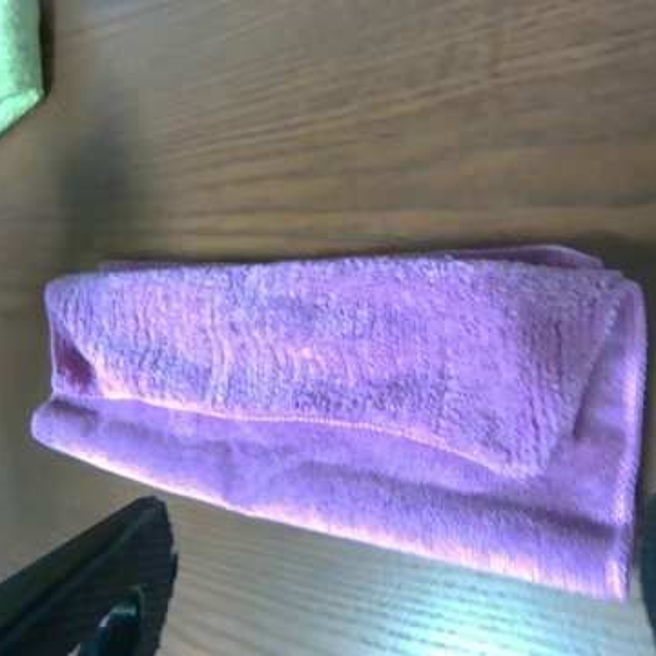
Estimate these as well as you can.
Before I do anything, I need to know how wide the cloth seen at (387, 401) is. -> 10.7 cm wide.
